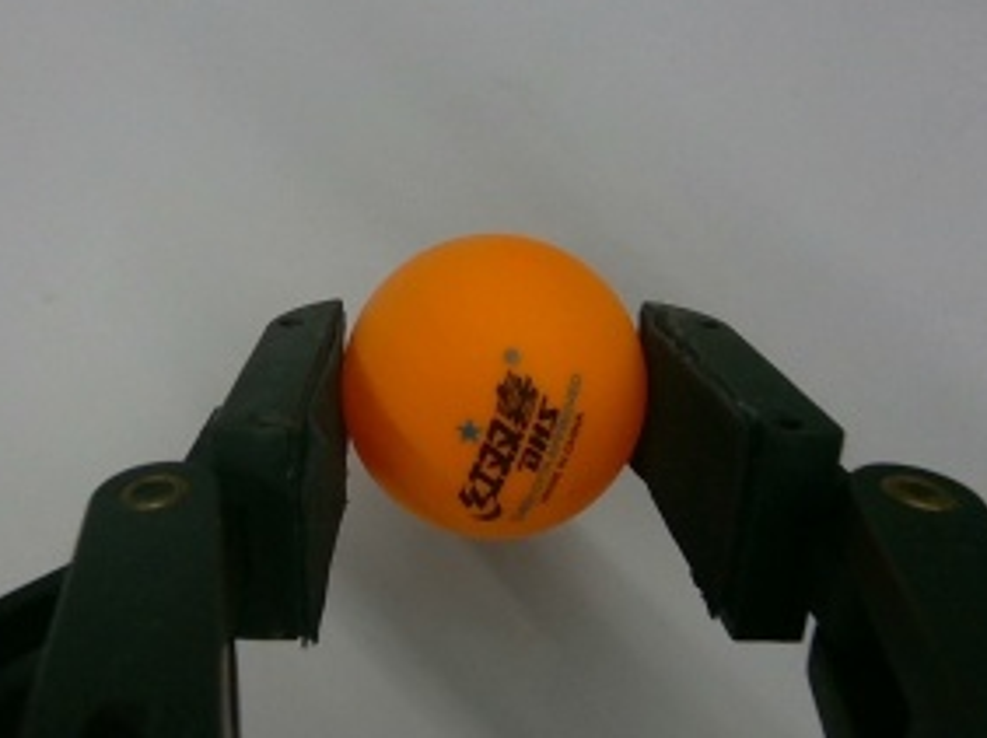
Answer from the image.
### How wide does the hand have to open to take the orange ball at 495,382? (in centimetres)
I'd put it at 3.4 centimeters.

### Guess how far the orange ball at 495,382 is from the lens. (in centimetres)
Its depth is about 7.3 centimeters.

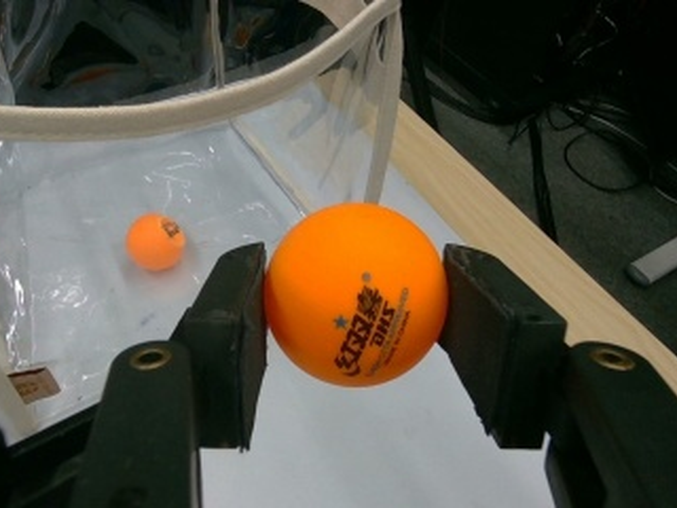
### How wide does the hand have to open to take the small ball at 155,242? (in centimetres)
I'd put it at 4.0 centimeters.

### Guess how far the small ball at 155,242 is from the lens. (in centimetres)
Its depth is about 31.7 centimeters.

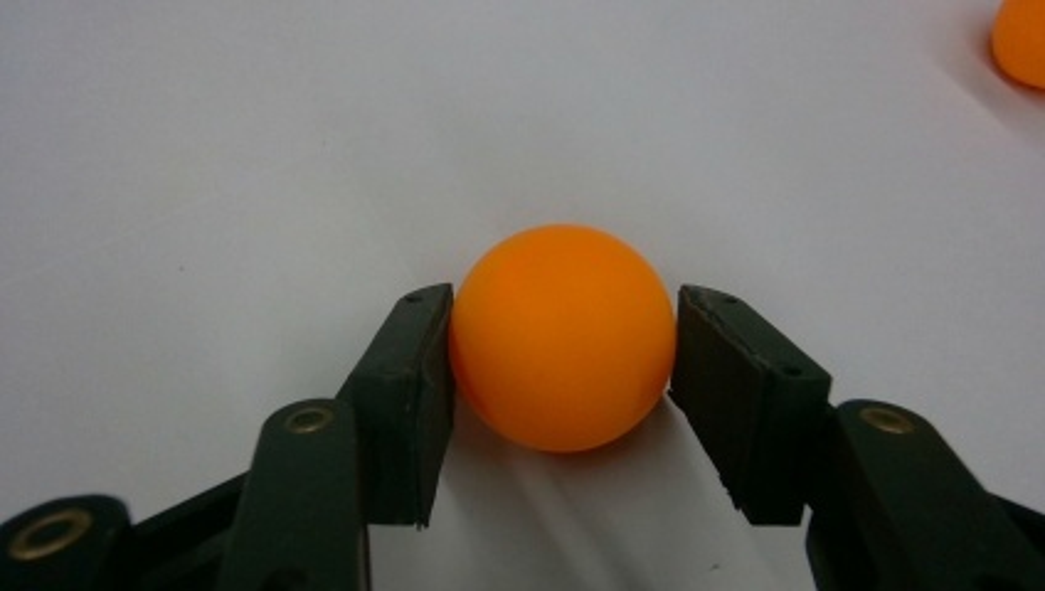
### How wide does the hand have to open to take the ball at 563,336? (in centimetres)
I'd put it at 3.7 centimeters.

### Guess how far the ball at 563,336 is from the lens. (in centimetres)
Its depth is about 8.0 centimeters.

